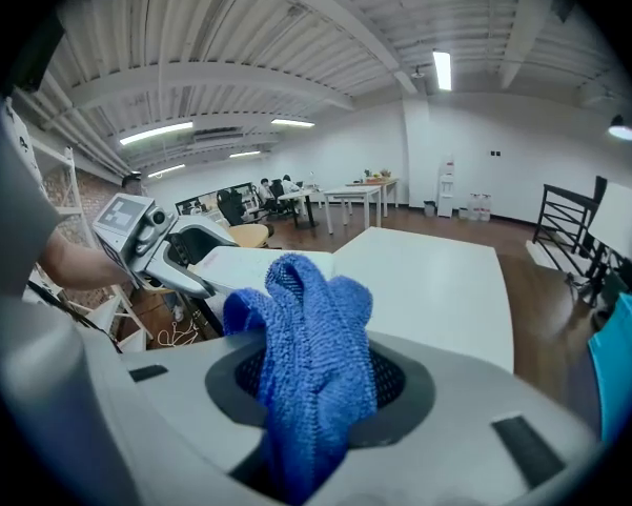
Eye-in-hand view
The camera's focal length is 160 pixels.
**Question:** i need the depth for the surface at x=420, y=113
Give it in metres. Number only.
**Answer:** 2.272

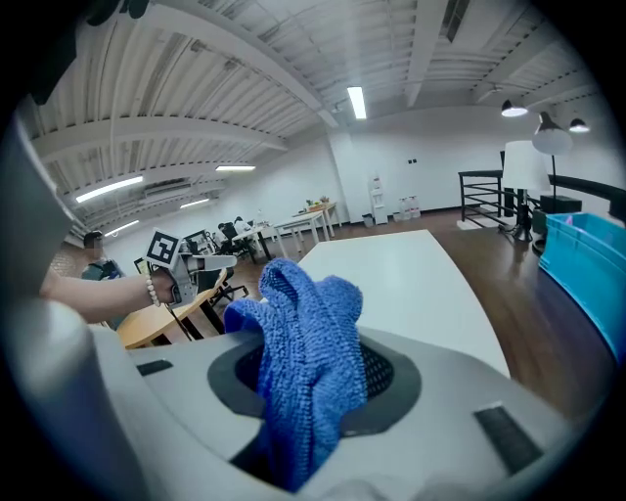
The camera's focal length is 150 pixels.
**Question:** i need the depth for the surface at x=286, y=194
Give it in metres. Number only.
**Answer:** 4.591

